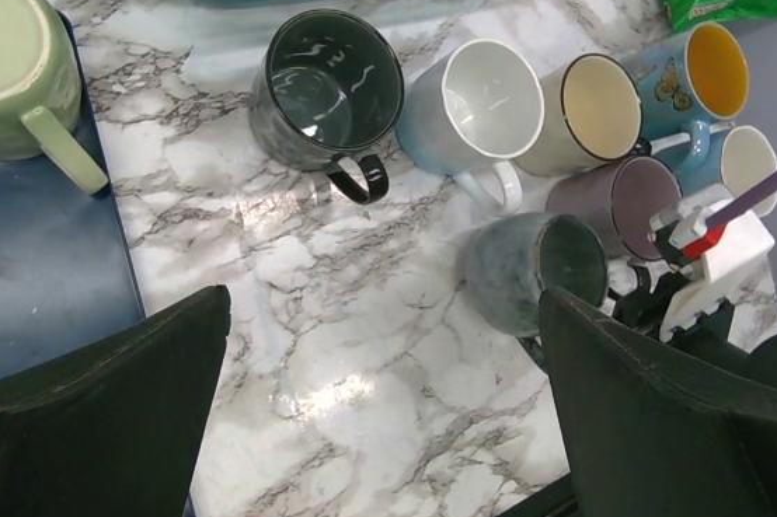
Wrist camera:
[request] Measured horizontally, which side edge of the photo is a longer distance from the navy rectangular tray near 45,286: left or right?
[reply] right
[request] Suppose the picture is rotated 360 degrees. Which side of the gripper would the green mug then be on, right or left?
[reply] left
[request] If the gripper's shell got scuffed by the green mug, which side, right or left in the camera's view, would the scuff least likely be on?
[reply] right
